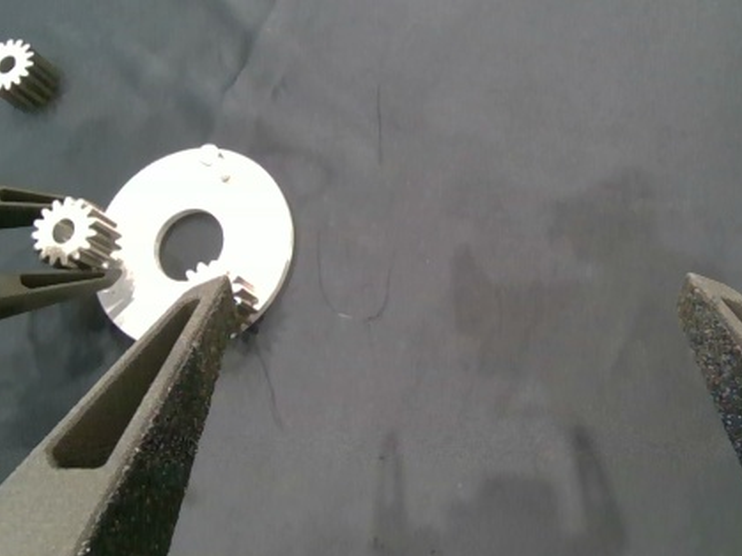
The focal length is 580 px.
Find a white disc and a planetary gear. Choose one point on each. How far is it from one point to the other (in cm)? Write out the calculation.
White disc: at (208, 179), depth ≈ 38.5 cm
Planetary gear: at (73, 236), depth ≈ 34.0 cm
Gap across the image ≈ 7.9 cm
Depth gap = 38.5 − 34.0 = 4.5 cm
Straight-line distance = √(gap across the image² + depth gap²) = √(7.9² + 4.5²) = 9.1 cm
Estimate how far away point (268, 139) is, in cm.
39.3
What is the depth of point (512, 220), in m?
0.350
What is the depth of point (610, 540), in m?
0.301
